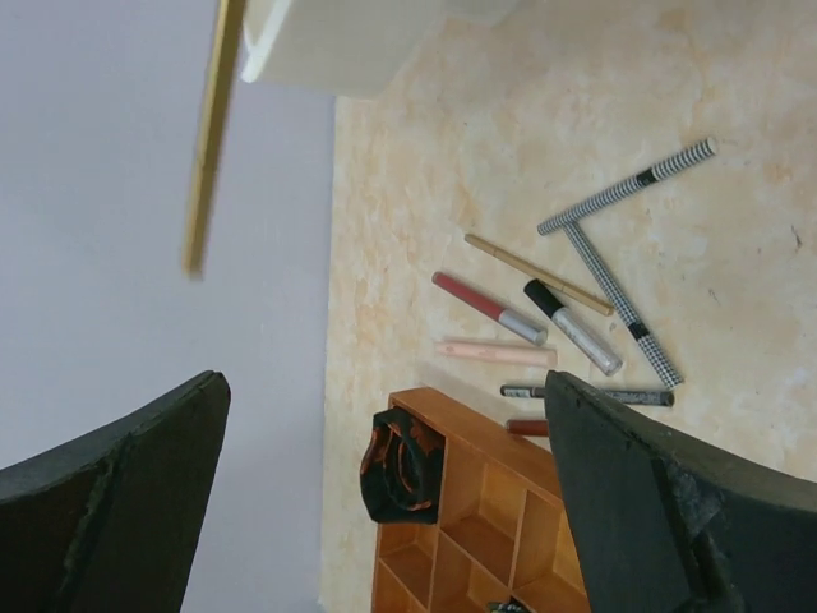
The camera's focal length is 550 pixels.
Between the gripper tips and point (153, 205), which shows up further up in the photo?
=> point (153, 205)
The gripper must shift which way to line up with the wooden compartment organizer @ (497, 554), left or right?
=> right
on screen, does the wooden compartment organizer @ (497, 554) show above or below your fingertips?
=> below
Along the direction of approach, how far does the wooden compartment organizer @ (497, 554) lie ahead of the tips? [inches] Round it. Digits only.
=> 2
